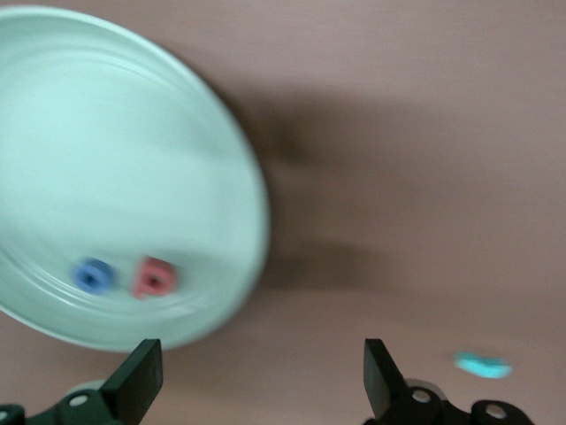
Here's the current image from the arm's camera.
What is the lateral distance, with direction, from the gripper tips to the green plate near (106,150)?
=> left 94 mm
Could you estimate how far the green plate near (106,150) is from the camera?
=> 197 mm
End effector frame, image vertical: up or down toward the green plate near (106,150)?
=> up
